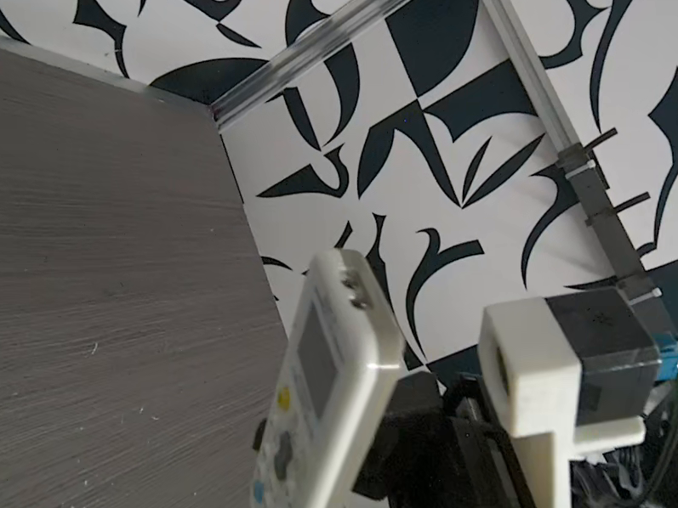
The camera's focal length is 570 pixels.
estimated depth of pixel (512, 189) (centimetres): 75.4
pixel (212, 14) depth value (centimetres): 72.7
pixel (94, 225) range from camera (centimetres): 59.2
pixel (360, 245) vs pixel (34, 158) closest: pixel (34, 158)
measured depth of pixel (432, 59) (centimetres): 79.8
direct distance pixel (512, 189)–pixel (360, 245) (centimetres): 22.7
